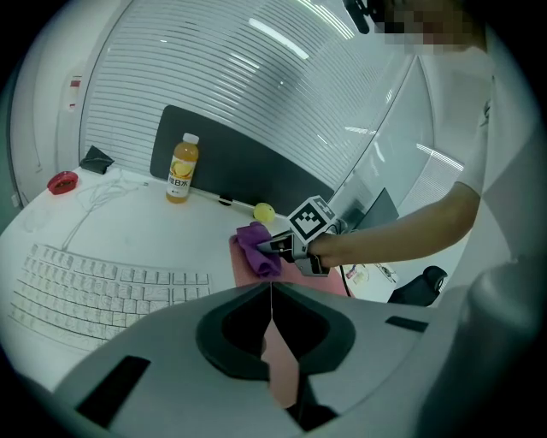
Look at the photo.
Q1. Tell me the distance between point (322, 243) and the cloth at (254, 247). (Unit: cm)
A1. Estimated: 17 cm.

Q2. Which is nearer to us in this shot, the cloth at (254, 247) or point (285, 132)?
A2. The cloth at (254, 247) is nearer.

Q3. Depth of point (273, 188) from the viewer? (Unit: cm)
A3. 52 cm, roughly.

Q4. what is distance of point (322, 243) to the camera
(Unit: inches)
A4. 9 in.

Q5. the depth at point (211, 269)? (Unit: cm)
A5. I'd estimate 25 cm.

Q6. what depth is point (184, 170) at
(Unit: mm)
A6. 282 mm, roughly.

